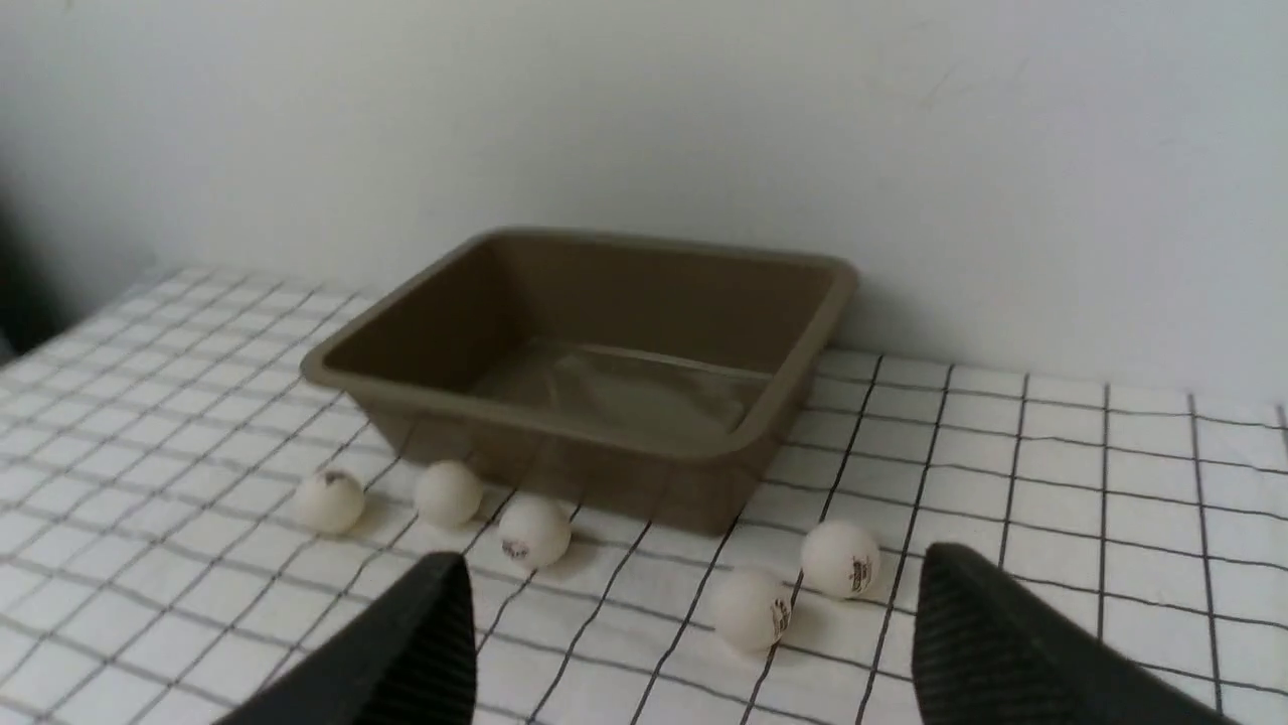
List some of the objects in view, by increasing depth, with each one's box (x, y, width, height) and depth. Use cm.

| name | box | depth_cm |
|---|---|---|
| white ball | [710, 568, 82, 84] | 45.0 |
| white ball | [801, 522, 79, 77] | 46.7 |
| white ball | [498, 497, 74, 73] | 51.3 |
| white ball | [414, 460, 70, 68] | 55.8 |
| white ball | [293, 468, 71, 66] | 56.6 |
| brown plastic bin | [302, 229, 555, 305] | 68.2 |

